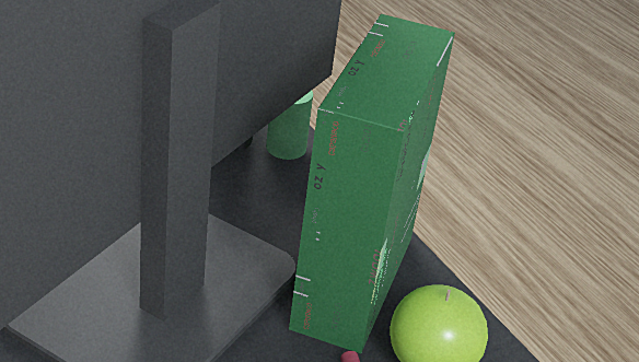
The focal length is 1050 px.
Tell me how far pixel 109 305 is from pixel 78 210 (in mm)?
156

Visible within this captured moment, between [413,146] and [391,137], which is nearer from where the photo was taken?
[391,137]

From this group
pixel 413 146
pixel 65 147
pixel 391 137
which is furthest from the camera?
pixel 413 146

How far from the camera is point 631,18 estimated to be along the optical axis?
2843 mm

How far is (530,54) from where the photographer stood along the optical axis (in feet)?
8.606

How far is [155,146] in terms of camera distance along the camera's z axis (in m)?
0.752

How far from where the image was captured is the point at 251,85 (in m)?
0.876

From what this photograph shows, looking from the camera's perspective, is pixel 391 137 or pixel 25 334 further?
pixel 25 334

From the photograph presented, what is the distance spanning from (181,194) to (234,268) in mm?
142

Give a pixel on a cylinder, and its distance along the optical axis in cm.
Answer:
[290, 130], 104.2 cm

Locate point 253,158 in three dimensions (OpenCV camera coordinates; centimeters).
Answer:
(-6.7, -2.3, 106.0)

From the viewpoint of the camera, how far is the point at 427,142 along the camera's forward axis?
2.901 feet

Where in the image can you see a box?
(367, 178)

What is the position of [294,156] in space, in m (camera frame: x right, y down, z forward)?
(-0.025, -0.025, 1.064)

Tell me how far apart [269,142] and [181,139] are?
12.26 inches

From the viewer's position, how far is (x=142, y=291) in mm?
845

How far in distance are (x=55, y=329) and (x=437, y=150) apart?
1.497m

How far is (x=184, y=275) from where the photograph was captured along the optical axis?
84.9 cm

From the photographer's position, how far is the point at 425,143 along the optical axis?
34.30 inches

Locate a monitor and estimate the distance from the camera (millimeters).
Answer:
[64, 120], 669 millimeters
